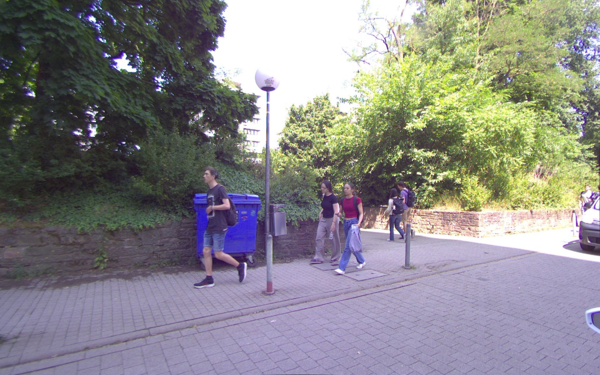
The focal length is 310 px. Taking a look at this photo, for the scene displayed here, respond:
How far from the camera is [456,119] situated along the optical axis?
10782mm

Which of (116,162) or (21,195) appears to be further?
(116,162)

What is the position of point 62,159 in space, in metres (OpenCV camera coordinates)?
(-4.47, -0.55, 5.73)

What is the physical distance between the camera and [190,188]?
6.72m

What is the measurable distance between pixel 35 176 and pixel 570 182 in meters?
20.8

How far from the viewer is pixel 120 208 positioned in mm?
6012

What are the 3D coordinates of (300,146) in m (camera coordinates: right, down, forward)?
(-0.12, -2.59, 19.17)

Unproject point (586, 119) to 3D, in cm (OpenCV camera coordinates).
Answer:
(2483, -586, 2688)

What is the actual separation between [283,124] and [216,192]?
15584mm

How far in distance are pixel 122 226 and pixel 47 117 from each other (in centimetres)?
210

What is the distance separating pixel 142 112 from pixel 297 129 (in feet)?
42.8

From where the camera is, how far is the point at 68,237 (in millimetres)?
5357

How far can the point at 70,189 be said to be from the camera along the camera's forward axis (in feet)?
20.3

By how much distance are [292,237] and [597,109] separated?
108 ft

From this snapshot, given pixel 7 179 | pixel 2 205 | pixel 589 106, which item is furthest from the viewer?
pixel 589 106

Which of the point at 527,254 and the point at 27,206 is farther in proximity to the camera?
the point at 527,254

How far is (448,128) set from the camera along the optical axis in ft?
41.0

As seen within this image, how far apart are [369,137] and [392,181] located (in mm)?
2243

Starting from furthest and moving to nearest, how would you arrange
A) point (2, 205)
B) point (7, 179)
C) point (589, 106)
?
1. point (589, 106)
2. point (2, 205)
3. point (7, 179)

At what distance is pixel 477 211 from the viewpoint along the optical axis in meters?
10.3

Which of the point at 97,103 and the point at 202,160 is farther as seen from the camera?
the point at 202,160

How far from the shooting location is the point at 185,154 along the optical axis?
20.8ft

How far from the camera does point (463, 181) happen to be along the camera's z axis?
35.7 ft
